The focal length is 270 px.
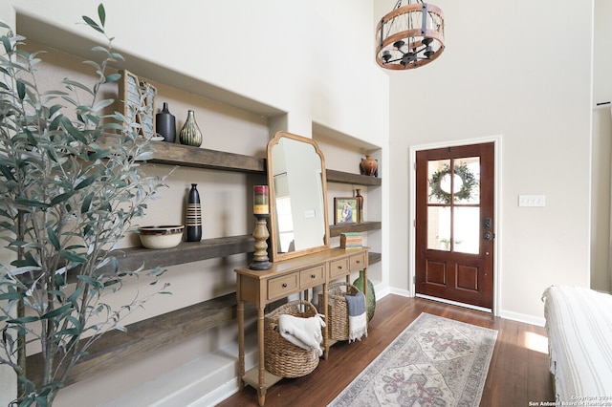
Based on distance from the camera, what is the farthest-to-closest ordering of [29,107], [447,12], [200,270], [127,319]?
[447,12] > [200,270] > [127,319] > [29,107]

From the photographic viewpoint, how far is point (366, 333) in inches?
105

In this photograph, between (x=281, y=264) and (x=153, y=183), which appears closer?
(x=153, y=183)

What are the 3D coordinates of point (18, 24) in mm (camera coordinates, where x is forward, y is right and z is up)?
(1230, -1308, 816)

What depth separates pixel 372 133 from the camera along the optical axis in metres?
3.59

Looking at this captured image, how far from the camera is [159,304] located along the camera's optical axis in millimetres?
1784

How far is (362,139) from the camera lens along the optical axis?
341 cm

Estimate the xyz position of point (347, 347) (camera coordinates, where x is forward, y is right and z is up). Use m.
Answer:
(2.49, 0.38, -1.33)

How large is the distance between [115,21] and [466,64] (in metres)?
3.66

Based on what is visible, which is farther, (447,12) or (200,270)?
(447,12)

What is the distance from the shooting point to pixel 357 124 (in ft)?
10.8

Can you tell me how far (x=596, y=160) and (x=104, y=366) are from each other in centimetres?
537

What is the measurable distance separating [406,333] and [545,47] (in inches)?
133

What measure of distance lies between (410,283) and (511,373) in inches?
66.4

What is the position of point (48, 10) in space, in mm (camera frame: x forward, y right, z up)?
(1215, -1158, 866)

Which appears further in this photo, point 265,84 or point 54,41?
point 265,84

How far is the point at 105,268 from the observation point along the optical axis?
4.38 ft

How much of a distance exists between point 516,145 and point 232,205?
10.4 feet

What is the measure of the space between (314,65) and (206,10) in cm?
114

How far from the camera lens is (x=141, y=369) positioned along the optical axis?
66.7 inches

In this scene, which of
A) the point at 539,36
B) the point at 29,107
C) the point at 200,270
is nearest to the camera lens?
the point at 29,107

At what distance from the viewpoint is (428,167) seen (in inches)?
144

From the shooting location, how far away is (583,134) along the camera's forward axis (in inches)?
107
